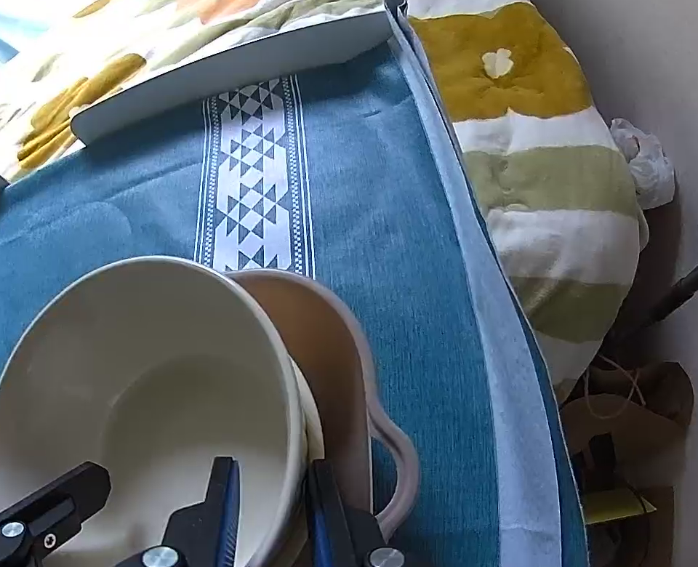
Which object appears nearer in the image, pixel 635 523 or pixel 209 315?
pixel 209 315

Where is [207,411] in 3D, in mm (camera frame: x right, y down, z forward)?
(-47, 42, 139)

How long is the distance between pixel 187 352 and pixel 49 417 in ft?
0.19

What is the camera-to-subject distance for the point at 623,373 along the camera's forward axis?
518mm

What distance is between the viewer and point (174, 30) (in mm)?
703

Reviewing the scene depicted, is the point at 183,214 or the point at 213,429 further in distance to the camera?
the point at 183,214

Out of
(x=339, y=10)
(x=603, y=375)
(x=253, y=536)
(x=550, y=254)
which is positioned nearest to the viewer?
(x=253, y=536)

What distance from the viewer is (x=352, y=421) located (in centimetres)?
13.3

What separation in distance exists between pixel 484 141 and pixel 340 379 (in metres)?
0.40

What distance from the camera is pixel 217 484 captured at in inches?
3.58

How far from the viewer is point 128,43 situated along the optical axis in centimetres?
73.0

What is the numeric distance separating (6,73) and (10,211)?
948mm

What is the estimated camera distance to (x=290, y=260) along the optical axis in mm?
229

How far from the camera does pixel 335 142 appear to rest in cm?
25.8

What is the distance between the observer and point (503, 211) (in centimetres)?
42.8

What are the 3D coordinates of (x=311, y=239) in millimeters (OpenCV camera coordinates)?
(-19, -23, 232)

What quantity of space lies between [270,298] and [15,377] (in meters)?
0.09

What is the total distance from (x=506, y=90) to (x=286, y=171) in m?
0.36

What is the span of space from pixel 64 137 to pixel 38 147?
0.07 meters

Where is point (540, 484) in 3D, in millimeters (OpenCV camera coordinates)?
(71, 67, 137)

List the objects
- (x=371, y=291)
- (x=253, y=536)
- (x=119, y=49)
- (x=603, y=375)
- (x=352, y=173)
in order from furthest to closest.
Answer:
1. (x=119, y=49)
2. (x=603, y=375)
3. (x=352, y=173)
4. (x=371, y=291)
5. (x=253, y=536)

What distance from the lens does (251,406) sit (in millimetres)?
134

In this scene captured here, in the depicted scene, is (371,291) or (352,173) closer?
(371,291)
